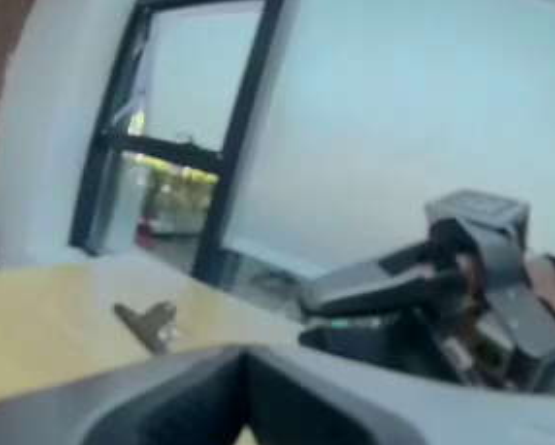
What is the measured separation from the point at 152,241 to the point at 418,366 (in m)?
1.623

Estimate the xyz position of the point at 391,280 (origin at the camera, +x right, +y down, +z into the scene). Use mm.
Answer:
(73, 38, 184)

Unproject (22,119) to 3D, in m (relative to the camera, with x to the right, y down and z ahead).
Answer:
(-1.630, -0.648, 1.394)

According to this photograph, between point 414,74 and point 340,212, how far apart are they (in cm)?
59.6

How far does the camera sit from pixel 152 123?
1.529 m

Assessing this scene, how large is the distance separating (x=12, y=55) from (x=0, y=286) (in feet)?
8.257

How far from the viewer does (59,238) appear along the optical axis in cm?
145.8

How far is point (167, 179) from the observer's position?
1535 millimetres

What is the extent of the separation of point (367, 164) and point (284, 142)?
0.346m

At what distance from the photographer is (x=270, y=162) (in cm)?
119.8

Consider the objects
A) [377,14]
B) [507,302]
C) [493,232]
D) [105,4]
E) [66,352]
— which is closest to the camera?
[507,302]

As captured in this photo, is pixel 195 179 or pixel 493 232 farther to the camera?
pixel 195 179

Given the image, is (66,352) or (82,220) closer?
(66,352)

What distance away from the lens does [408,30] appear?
3.217ft

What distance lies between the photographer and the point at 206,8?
1.350 m

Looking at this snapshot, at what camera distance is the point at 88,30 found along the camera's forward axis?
1.210 metres

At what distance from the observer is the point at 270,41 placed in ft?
3.495

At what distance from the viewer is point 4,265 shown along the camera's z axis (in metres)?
1.409

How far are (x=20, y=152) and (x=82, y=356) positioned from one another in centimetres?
176.2

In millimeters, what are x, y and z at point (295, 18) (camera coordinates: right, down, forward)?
(103, -914, 1144)

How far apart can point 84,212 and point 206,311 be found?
142.1cm

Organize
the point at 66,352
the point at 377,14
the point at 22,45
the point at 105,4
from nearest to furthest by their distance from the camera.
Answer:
1. the point at 66,352
2. the point at 377,14
3. the point at 105,4
4. the point at 22,45

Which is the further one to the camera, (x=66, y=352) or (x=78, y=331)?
(x=78, y=331)
